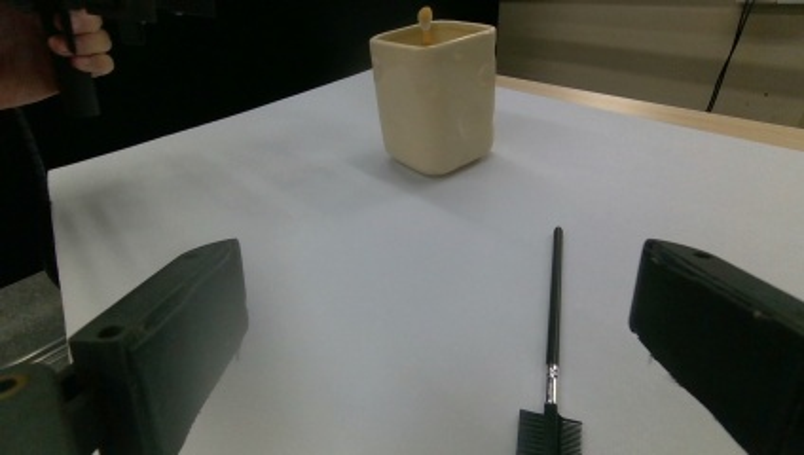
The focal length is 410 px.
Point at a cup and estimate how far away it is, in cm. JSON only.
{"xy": [433, 80], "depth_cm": 30.4}
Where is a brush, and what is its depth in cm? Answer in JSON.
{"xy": [548, 429], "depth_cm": 17.0}
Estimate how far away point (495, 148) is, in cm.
39.0
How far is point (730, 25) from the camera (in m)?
1.109
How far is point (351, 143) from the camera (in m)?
0.440
